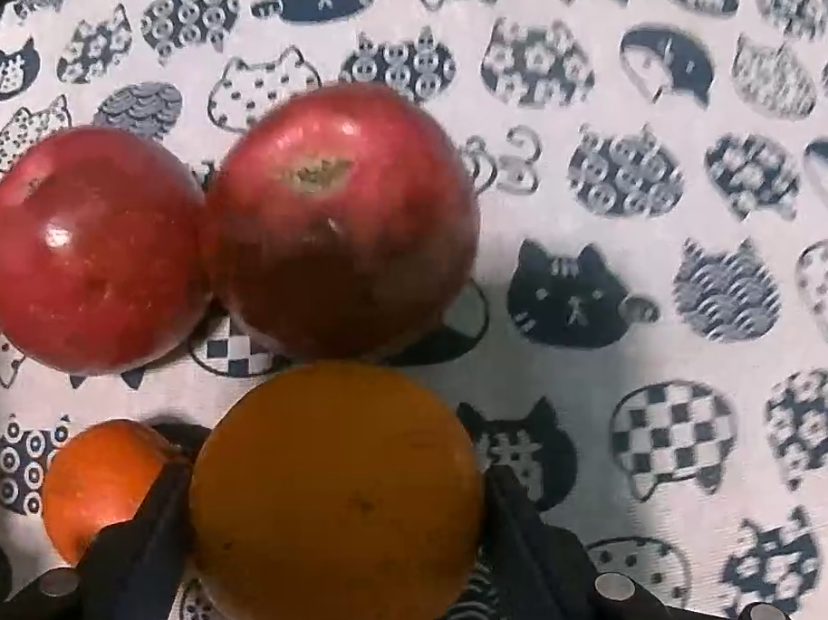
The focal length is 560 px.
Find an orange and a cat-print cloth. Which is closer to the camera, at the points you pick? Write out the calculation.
Orange: pixel (338, 488), depth: about 9.5 cm
Cat-print cloth: pixel (765, 341), depth: about 13.8 cm
Comparison: 9.5 < 13.8
Closer: orange
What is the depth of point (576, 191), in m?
0.163
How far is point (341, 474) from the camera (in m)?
0.096
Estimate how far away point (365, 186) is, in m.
0.114
